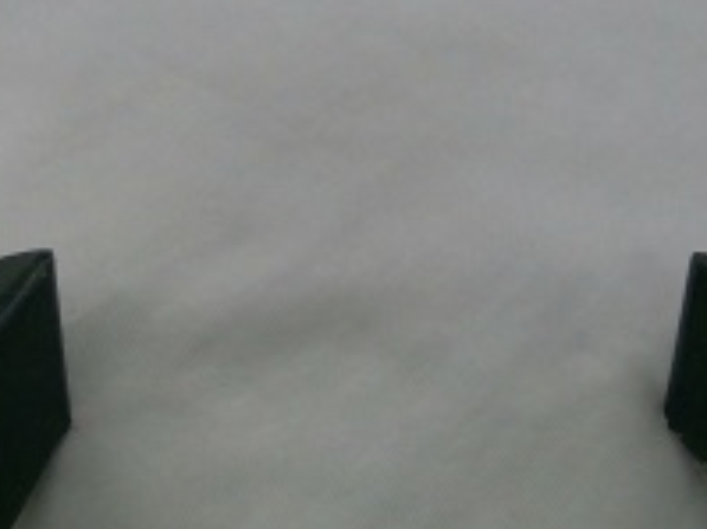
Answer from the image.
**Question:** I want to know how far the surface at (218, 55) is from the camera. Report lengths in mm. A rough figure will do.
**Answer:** 128 millimeters.

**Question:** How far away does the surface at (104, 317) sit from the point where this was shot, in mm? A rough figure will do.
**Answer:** 96 millimeters.

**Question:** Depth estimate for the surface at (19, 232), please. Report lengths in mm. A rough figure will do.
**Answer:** 103 millimeters.

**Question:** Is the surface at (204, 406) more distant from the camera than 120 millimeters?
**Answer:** No.

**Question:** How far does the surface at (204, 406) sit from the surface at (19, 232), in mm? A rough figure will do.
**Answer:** 37 millimeters.

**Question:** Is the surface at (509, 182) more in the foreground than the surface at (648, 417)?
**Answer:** No.

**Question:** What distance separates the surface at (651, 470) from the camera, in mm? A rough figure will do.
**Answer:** 89 millimeters.

